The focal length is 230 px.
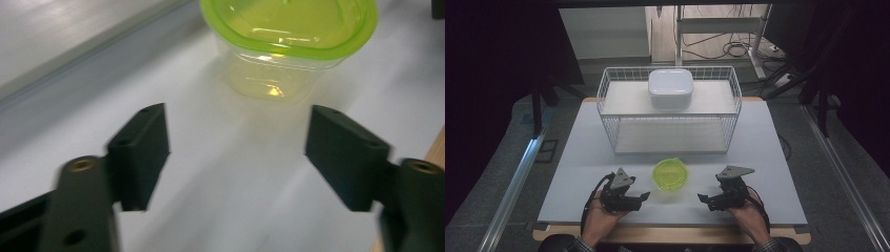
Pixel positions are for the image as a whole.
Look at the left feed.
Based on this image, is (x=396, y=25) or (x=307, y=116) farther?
(x=396, y=25)

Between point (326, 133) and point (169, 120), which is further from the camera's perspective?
point (169, 120)

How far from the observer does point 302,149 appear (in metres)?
0.158

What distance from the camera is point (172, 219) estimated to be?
0.432ft

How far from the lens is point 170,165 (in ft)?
0.486

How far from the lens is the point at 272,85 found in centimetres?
18.6

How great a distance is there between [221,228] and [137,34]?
7.12 inches

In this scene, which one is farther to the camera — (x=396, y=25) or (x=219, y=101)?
(x=396, y=25)

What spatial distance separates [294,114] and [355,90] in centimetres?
6.0

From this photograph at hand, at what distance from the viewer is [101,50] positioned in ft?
0.643

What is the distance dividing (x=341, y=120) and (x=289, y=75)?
112 millimetres

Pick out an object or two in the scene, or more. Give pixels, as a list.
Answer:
- green lid (289, 26)

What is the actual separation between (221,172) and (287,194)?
0.043 meters

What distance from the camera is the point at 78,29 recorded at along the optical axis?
18.7 cm

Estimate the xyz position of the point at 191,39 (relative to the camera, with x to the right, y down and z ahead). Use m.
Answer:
(-0.029, -0.080, 0.209)

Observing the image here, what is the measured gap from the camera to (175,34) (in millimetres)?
211

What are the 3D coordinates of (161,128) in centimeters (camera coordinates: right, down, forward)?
(-2.6, 0.1, 9.9)

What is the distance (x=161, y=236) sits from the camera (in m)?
0.127
